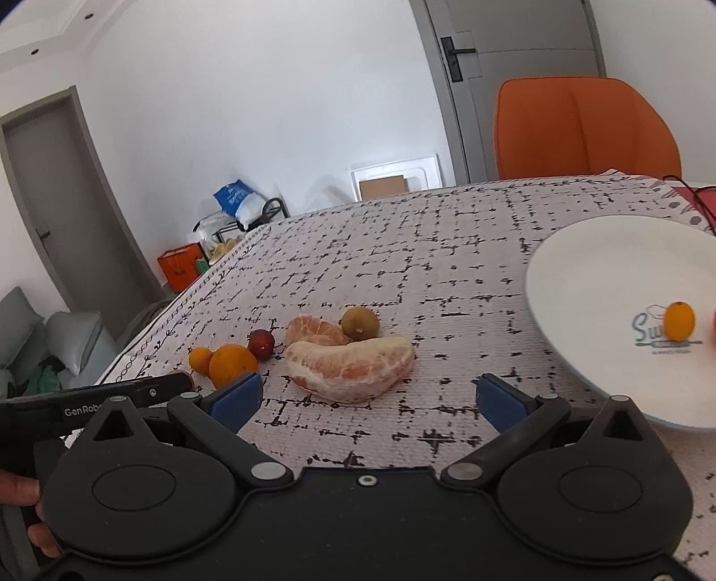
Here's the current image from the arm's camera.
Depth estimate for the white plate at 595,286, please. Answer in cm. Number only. 20.1
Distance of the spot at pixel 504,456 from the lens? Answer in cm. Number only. 6.0
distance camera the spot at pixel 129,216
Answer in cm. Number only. 212.0
